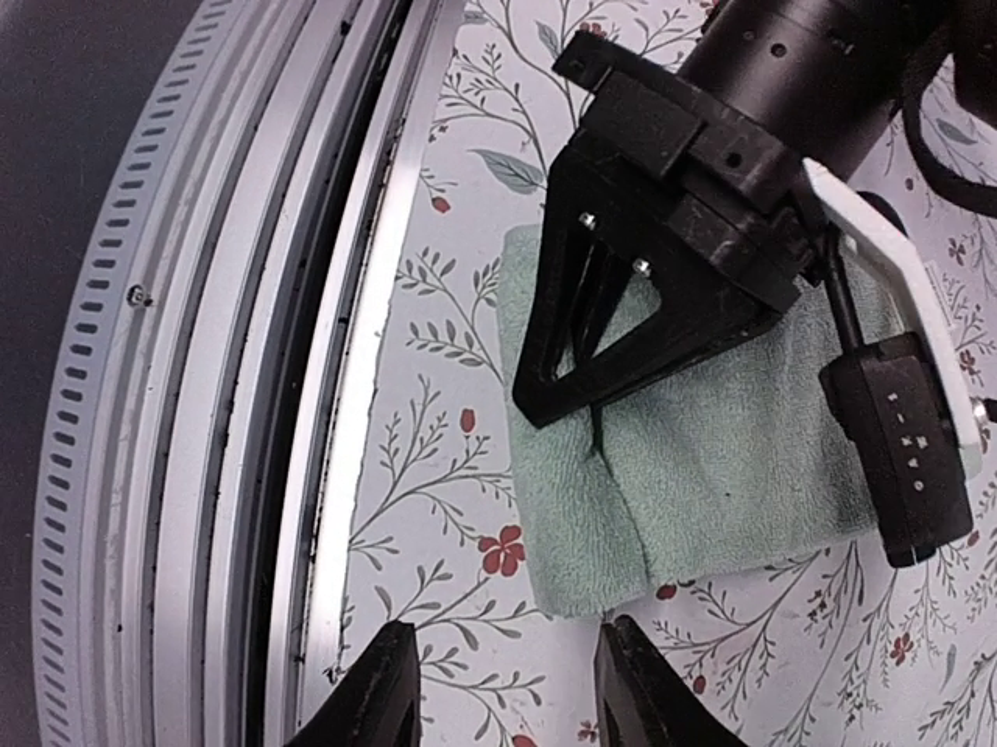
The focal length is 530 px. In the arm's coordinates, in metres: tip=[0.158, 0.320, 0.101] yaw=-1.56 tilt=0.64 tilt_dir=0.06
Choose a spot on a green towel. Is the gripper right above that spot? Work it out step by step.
Green towel: at (728, 470)
Going straight down, the gripper lands at: (516, 566)
Offset right in the picture ≈ 0.074 m
Offset up in the picture ≈ 0.031 m
Picture right, in the arm's axes = (cos(yaw), sin(yaw)) = (cos(-1.56), sin(-1.56)) = (0.011, -1.000)
Picture up, in the arm's axes = (-sin(yaw), cos(yaw)) = (1.000, 0.011)
Move = offset right * picture right + offset up * picture up = 0.074 * (0.011, -1.000) + 0.031 * (1.000, 0.011) = (0.032, -0.074) m
Goal = tip + move = (0.158, 0.320) + (0.032, -0.074) = (0.190, 0.246) m
Distance to move = sqrt(0.032^2 + (-0.074)^2) = 0.081 m
Lined up (within 0.02 m)? 0.081 >= 0.02, so no
